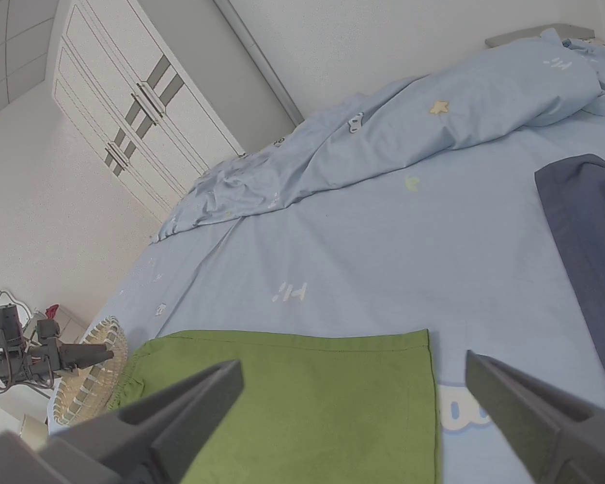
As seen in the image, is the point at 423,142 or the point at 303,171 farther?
the point at 303,171

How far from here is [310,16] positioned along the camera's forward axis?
1039 mm

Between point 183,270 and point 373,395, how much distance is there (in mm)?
580

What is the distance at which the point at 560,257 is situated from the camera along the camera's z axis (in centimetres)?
14.0

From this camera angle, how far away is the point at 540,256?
15.3 cm

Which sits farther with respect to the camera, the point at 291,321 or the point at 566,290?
the point at 291,321

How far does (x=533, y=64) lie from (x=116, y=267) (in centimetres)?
352.1

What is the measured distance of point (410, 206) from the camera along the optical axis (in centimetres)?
30.0

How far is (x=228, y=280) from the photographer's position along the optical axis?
44.0 centimetres

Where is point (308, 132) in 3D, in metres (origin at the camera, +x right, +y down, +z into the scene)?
(0.009, -0.283, 0.620)

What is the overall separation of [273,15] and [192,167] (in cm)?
100.9

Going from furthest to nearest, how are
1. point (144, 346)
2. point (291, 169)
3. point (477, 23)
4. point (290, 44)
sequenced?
point (290, 44)
point (477, 23)
point (291, 169)
point (144, 346)

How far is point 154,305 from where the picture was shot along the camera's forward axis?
0.593m

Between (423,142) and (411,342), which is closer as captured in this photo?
(411,342)

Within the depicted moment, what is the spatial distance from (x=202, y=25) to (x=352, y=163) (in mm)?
1357

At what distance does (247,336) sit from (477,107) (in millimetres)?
457

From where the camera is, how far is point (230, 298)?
39.8 centimetres

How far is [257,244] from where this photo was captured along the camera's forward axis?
0.473 metres

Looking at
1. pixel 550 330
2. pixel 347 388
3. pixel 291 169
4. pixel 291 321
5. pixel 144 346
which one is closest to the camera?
pixel 550 330

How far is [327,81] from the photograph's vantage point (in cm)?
127.5

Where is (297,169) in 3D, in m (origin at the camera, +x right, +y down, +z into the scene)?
(-0.013, -0.151, 0.517)

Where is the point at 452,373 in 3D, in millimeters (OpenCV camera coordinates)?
(105, 97, 147)

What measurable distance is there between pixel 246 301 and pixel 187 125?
126.2 centimetres
